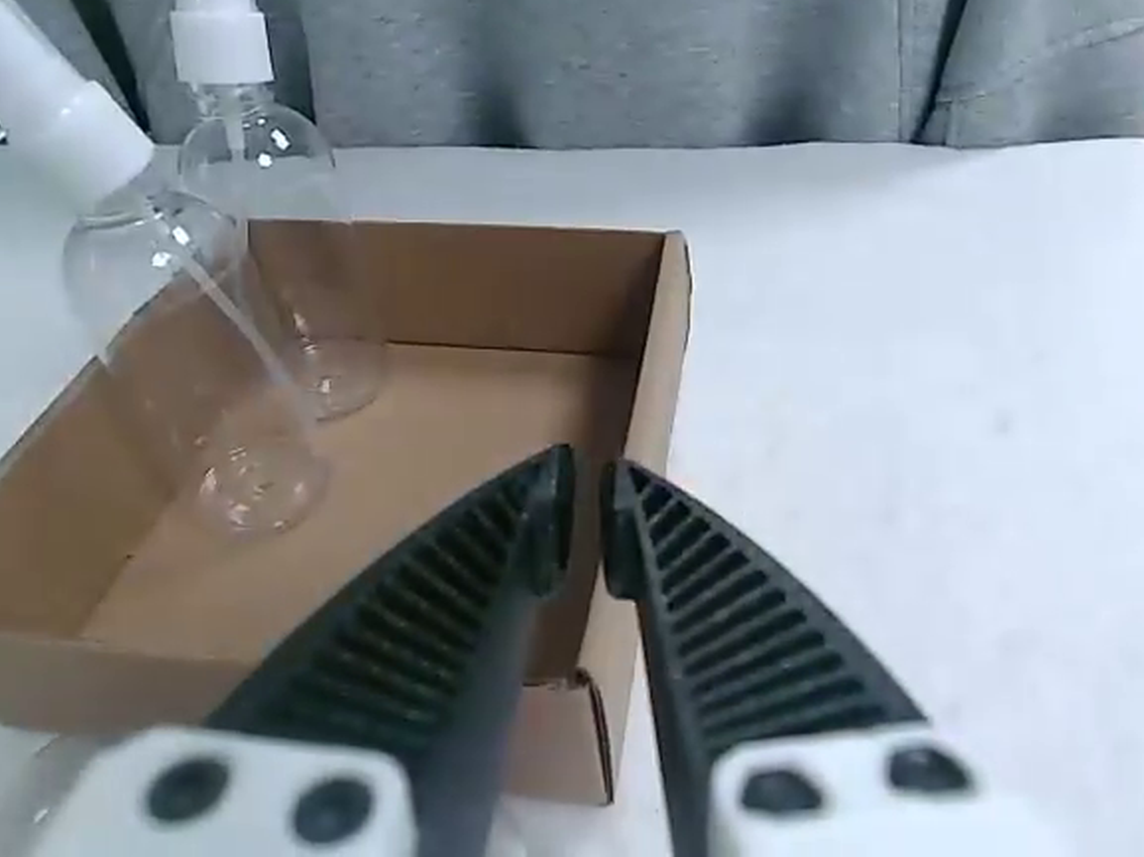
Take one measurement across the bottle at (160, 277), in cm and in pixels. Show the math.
Physical size ≈ 15.4 cm
Opposite edges: (45, 37), (282, 529)
Size in the image = √((282 − 45)² + (529 − 37)²) = 546 px
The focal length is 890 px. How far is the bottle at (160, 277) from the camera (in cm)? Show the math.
Distance from the camera = focal length × physical size ÷ size in the image = 890 × 15.4 ÷ 546 = 25.1 cm
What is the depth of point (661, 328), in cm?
27.9
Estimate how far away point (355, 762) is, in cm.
7.3
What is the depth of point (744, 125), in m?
0.492
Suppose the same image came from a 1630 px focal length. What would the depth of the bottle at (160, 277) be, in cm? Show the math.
Distance from the camera = focal length × physical size ÷ size in the image = 1630 × 15.4 ÷ 546 = 46.0 cm
